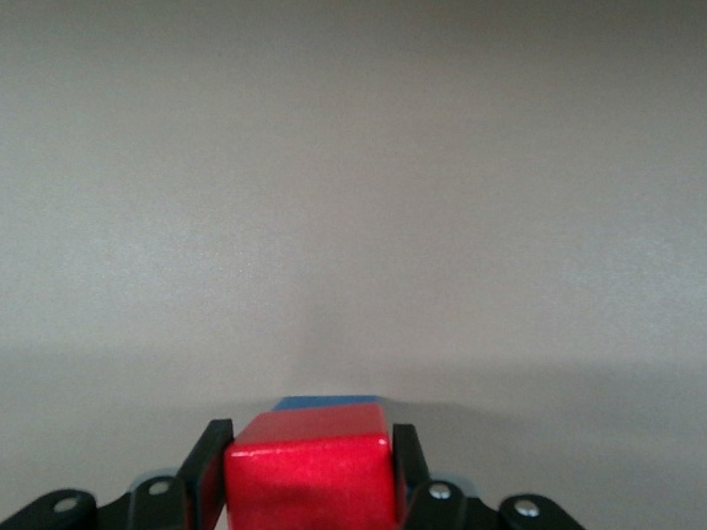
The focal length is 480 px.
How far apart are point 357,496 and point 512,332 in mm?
130

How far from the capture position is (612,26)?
0.827 feet

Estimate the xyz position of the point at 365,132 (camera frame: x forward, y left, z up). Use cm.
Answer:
(25.2, -0.6, 7.0)

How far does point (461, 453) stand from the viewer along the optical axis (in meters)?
0.232

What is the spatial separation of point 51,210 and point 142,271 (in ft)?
0.204

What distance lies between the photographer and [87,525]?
103 mm

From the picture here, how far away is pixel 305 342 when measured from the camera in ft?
0.790

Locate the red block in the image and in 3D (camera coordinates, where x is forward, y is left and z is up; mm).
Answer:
[309, 488], at (140, 13, -67)

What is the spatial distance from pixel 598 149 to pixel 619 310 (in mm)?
83

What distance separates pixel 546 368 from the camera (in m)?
0.235

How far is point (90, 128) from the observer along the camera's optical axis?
0.850ft

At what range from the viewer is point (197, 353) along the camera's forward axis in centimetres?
24.3

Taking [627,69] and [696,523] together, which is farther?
[627,69]

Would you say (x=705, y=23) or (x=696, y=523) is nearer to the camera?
(x=696, y=523)

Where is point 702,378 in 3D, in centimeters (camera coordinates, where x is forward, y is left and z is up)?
(23.1, -17.0, -5.5)

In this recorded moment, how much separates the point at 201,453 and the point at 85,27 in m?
0.253

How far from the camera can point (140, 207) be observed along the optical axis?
25.3 cm
